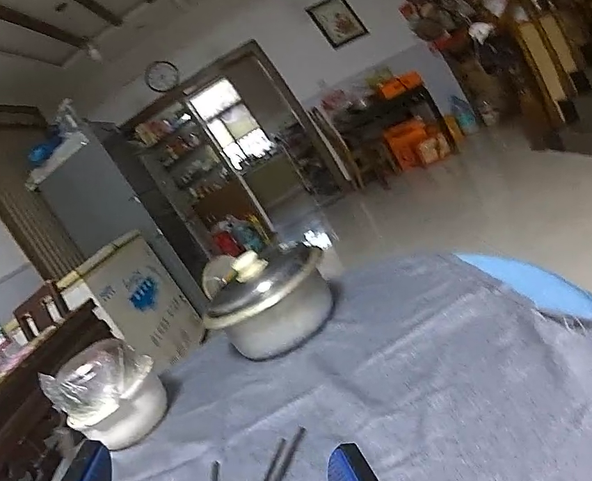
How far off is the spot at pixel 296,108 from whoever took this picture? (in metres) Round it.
about 4.6 m
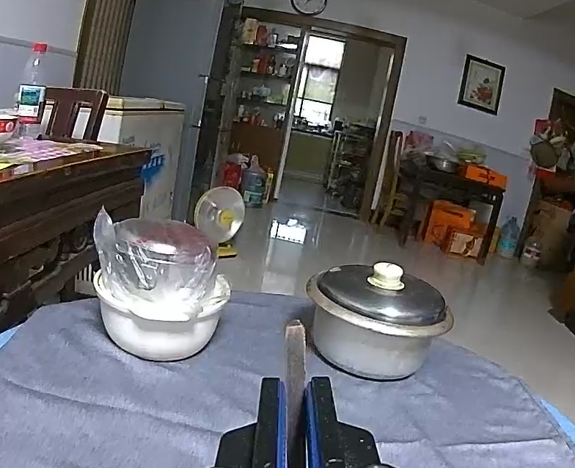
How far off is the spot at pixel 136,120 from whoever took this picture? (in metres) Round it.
about 1.8 m
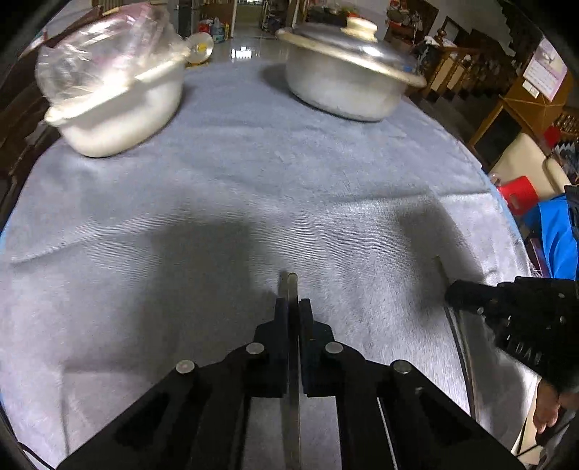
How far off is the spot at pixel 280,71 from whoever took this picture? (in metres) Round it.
about 0.3 m
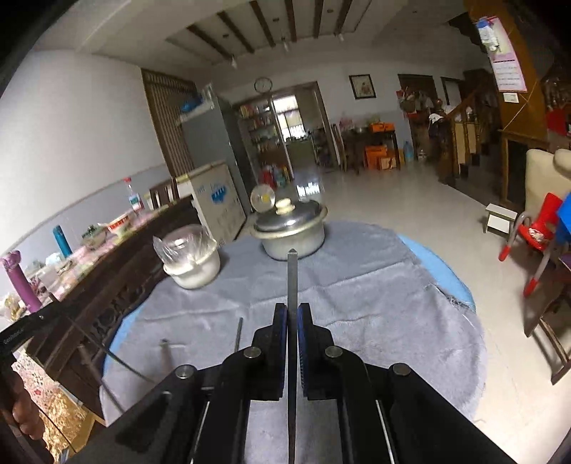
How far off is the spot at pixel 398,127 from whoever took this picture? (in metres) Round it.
about 3.7 m
